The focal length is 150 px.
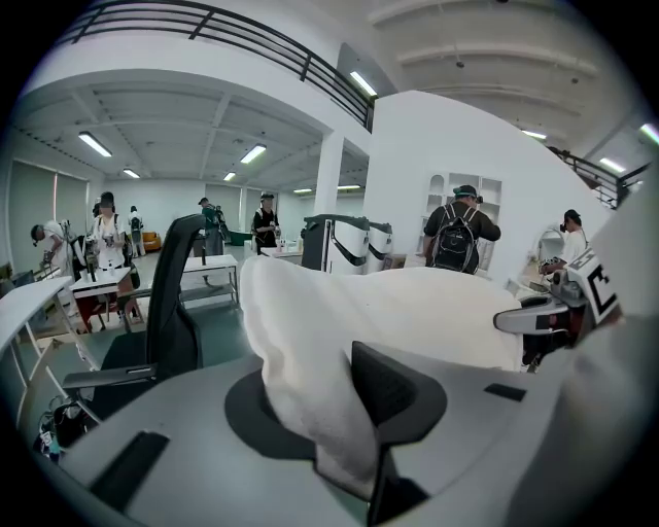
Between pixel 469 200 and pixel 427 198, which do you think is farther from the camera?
pixel 427 198

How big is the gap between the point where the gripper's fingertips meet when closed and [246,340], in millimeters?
1415

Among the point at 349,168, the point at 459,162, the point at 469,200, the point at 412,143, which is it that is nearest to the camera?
the point at 469,200

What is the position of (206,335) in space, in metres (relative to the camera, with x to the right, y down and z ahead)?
(-1.138, 0.619, 1.138)

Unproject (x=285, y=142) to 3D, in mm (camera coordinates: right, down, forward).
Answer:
(-991, -2757, 2818)

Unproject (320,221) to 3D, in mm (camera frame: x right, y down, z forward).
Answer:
(-111, -504, 1672)

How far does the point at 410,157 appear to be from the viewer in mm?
1998

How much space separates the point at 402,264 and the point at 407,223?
66.7 cm

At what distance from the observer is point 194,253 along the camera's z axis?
128.02 inches

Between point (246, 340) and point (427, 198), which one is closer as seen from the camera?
point (246, 340)

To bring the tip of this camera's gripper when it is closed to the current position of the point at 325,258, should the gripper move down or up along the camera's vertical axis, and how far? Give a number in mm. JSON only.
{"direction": "up", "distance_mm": 148}

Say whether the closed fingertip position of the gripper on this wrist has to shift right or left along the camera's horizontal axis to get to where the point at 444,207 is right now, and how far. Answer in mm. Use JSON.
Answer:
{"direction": "right", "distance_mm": 1076}

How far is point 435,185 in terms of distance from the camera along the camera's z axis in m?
1.765

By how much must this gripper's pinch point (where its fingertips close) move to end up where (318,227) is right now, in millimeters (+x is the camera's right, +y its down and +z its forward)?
(-143, -494, 1586)

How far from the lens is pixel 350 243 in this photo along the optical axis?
160.0 cm

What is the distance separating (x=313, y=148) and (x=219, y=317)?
3716mm

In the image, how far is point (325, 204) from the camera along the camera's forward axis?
2.241 meters

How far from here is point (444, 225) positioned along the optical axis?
1170mm

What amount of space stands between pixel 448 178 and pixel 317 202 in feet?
6.244

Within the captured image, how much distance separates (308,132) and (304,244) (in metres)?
2.379

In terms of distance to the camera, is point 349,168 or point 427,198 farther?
point 349,168

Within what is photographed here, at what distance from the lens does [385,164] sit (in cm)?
233.6

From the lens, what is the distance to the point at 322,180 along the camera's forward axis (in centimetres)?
219.4

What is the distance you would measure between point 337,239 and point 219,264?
1.312m

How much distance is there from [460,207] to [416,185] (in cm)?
111.0

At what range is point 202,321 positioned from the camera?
1284 mm

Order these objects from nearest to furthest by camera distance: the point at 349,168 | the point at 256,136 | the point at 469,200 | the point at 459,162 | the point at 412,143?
the point at 469,200 < the point at 459,162 < the point at 412,143 < the point at 256,136 < the point at 349,168
